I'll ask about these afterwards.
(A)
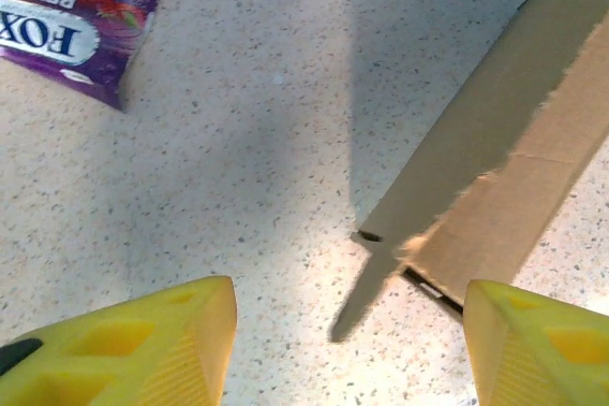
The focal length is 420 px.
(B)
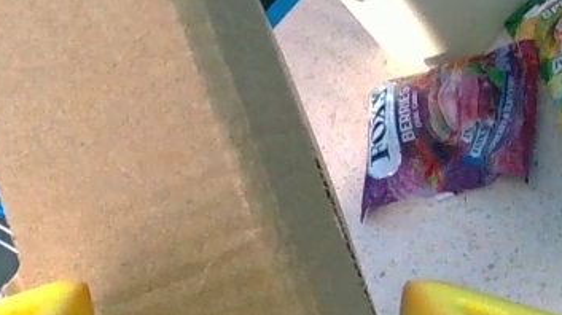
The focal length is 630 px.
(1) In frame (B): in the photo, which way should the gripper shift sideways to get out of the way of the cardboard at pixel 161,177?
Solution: right
